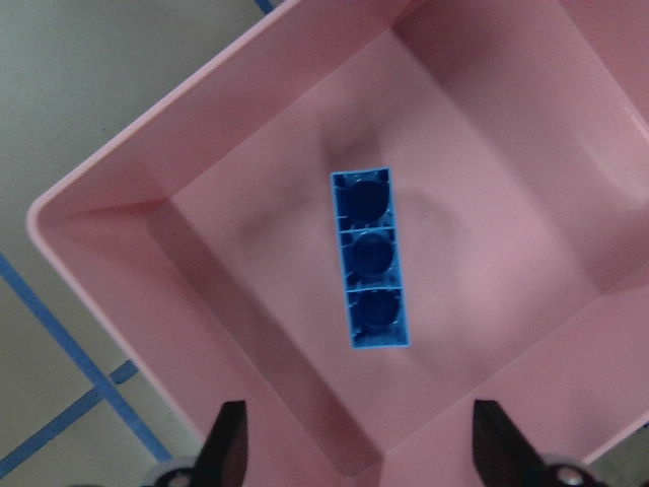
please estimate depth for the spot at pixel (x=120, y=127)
30.6 centimeters.
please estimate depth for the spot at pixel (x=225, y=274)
30.9 centimeters.
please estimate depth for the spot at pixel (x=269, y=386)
31.0 centimeters.
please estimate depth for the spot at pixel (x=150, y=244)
30.0 centimeters.
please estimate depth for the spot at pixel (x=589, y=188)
30.4 centimeters.
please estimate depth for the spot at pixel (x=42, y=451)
32.0 centimeters.
